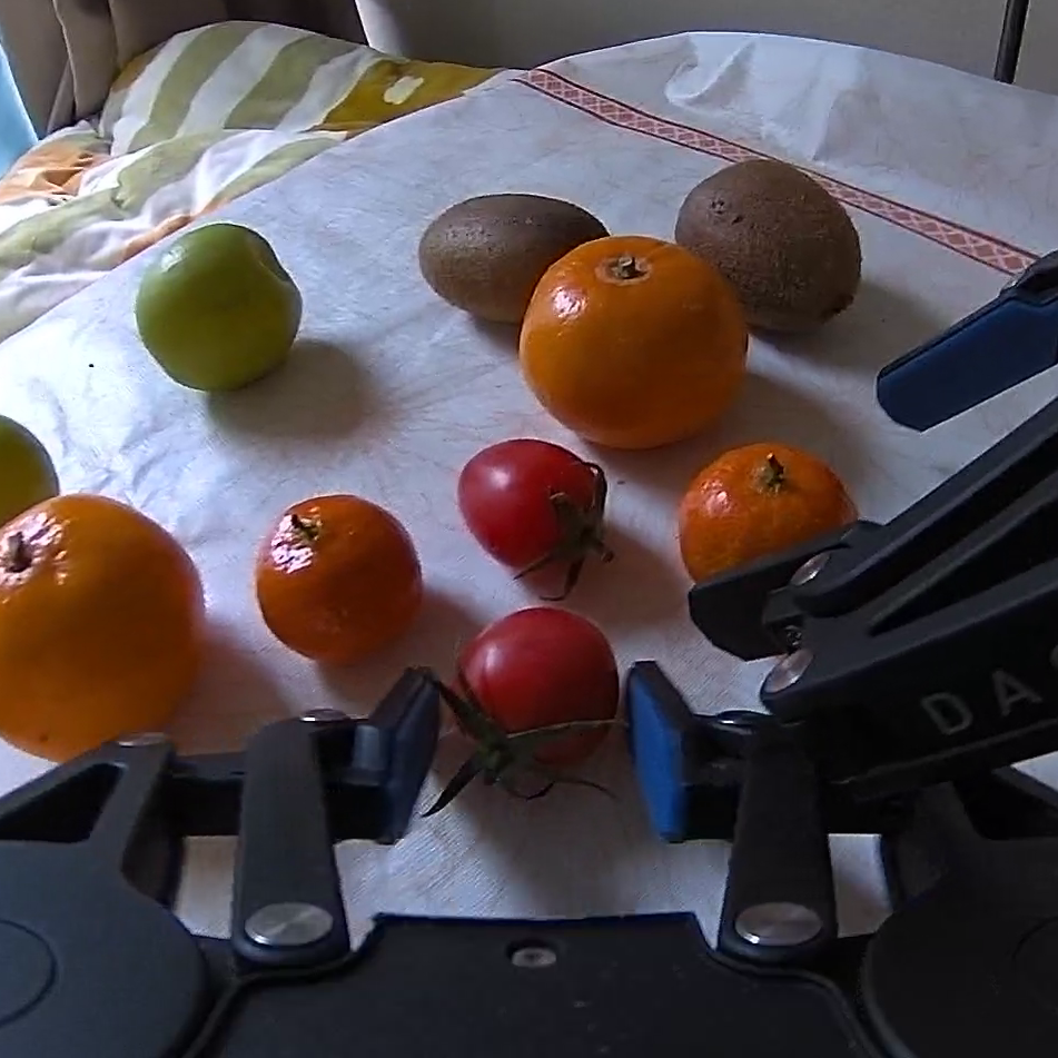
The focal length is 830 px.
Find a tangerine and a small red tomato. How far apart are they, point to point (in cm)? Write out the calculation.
Tangerine: at (635, 340), depth ≈ 19.2 cm
Small red tomato: at (531, 502), depth ≈ 17.8 cm
Offset in the image plane ≈ 4.5 cm
Depth offset = 19.2 − 17.8 = 1.4 cm
Total distance = √(offset in the image plane² + depth offset²) = √(4.5² + 1.4²) = 4.7 cm
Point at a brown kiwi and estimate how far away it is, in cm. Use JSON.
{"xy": [759, 220], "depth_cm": 22.4}
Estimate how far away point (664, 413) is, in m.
0.198
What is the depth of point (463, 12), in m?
1.133
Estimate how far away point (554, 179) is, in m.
0.332
